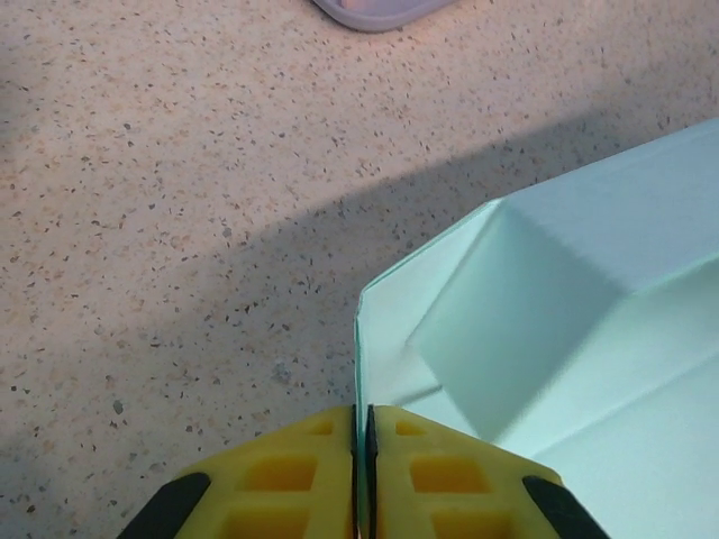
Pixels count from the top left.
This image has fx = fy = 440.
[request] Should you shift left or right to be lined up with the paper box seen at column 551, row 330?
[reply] right
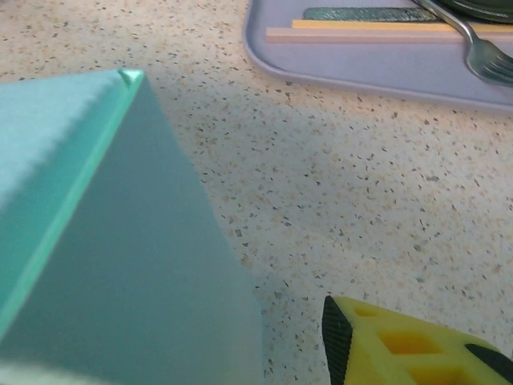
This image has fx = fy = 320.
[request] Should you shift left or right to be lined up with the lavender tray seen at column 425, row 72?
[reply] right
